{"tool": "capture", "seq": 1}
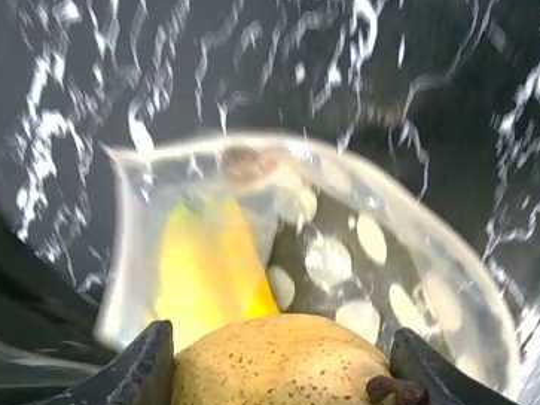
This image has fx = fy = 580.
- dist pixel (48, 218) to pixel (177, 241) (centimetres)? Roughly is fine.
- I'd say 16 cm.
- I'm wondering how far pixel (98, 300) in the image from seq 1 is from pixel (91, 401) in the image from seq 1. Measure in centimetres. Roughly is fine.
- Close to 36 cm.
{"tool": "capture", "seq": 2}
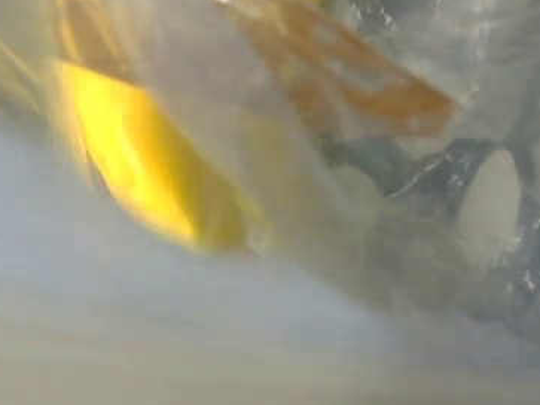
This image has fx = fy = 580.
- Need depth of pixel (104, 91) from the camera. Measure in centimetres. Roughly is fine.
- That's 17 cm.
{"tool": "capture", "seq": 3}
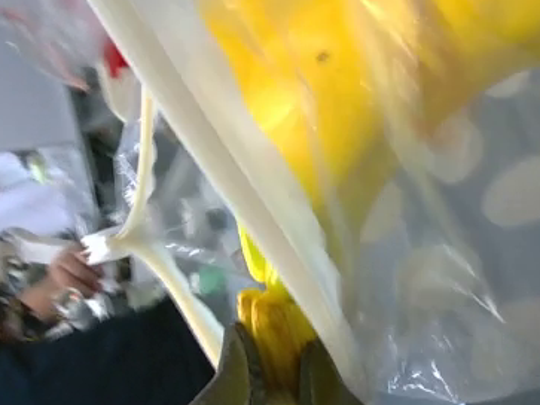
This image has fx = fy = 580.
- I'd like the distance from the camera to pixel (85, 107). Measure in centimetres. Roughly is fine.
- It's roughly 230 cm from the lens.
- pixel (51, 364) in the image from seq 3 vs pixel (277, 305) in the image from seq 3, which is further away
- That's pixel (51, 364) in the image from seq 3.
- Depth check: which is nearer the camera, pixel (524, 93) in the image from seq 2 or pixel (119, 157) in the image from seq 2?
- Pixel (524, 93) in the image from seq 2 is the nearer one.
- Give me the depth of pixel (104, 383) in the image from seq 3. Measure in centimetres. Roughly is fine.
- It's about 100 cm away.
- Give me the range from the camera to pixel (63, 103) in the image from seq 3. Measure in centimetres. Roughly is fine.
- I'd say 218 cm.
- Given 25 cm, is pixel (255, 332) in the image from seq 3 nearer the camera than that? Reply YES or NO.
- YES
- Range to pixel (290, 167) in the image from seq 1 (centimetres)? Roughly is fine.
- 35 cm or so.
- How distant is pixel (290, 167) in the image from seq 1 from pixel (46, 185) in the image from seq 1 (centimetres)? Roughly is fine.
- Approximately 20 cm.
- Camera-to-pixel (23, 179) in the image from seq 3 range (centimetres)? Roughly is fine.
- That's 309 cm.
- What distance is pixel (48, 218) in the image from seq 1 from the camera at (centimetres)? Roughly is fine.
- Somewhere near 45 cm.
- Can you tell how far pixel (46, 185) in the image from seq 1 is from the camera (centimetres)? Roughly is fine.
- 45 cm from the camera.
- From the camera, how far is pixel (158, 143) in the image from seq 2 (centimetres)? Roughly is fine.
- 17 cm.
